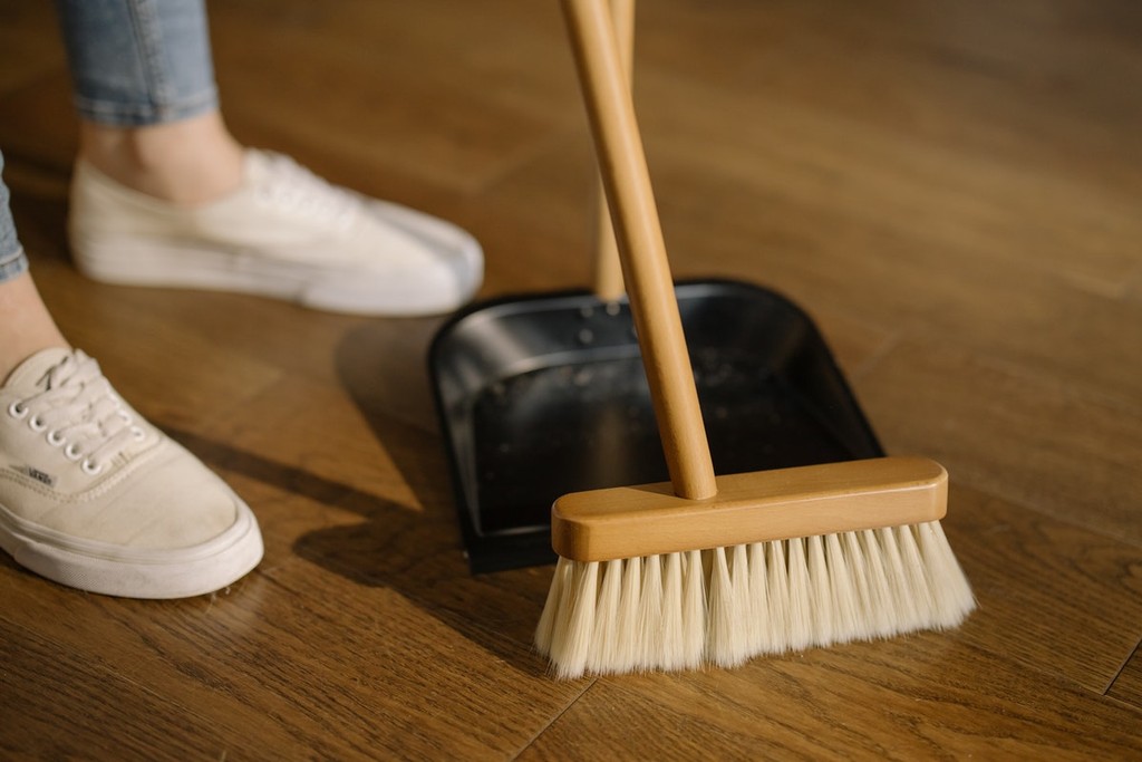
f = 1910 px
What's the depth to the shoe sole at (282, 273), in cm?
Roughly 128.8 cm.
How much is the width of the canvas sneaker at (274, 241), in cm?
9.3 cm, roughly.
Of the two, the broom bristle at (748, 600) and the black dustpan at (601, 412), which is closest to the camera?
The broom bristle sits closer.
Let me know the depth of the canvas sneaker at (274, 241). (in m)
It's about 1.282 m away.
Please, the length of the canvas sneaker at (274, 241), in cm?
Probably 27.8 cm.
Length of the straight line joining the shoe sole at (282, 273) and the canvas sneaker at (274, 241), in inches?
Just about 0.9 in.
